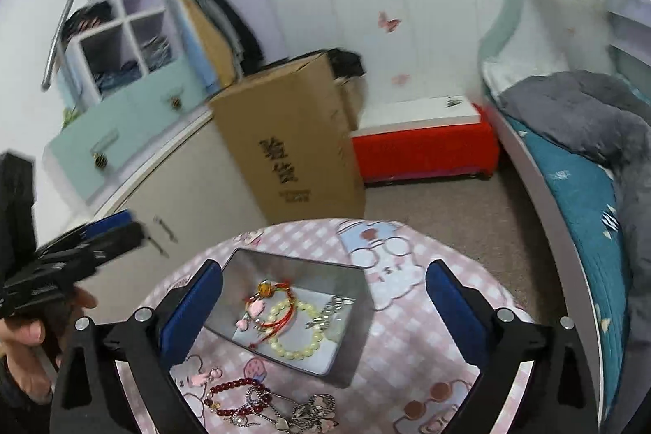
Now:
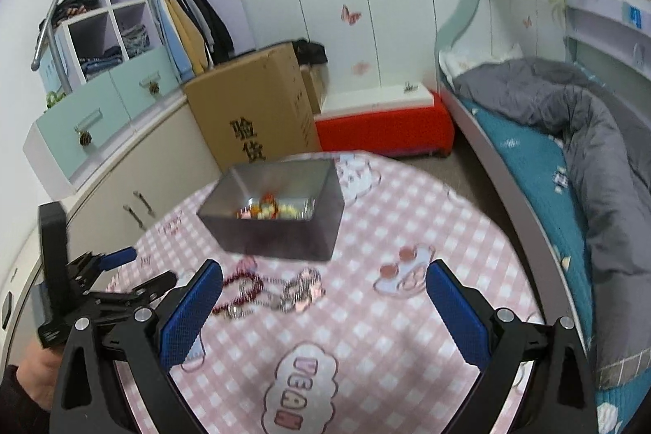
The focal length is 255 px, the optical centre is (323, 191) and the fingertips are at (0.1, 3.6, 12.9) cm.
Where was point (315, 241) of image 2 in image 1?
[334, 362]
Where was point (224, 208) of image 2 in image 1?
[235, 283]
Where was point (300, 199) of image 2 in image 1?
[322, 294]
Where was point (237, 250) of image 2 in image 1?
[245, 346]
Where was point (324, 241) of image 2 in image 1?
[345, 362]
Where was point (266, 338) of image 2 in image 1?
out of view
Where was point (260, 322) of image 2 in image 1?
out of view
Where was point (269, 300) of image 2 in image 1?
[276, 418]
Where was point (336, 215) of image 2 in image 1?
[363, 325]
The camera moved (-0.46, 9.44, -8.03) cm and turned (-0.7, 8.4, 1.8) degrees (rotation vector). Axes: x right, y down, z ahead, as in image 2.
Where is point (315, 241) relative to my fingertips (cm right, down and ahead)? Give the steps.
In image 1: (334, 362)
Lens distortion: too large to triangulate
Estimated depth ≈ 23.1 cm
Right of the camera = (x - centre x) · depth / focal length = (315 - 323) · 23.1 / 255 = -0.7 cm
Down from the camera = (y - centre y) · depth / focal length = (241 - 191) · 23.1 / 255 = 4.5 cm
From the fingertips = (right, down, depth) - fingertips = (-0.7, 4.5, 23.1) - (0.1, 3.6, 12.9) = (-0.8, 0.9, 10.2) cm
Between the fingers? no
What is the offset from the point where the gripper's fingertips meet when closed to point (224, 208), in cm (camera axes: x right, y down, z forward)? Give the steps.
In image 1: (235, 283)
Lens distortion: too large to triangulate
Estimated depth ≈ 30.3 cm
Right of the camera ≈ -12.4 cm
Down from the camera ≈ 2.1 cm
From the fingertips = (right, down, depth) - fingertips = (-12.4, 2.1, 30.3) - (0.1, 3.6, 12.9) = (-12.5, -1.5, 17.4) cm
Between the fingers? no
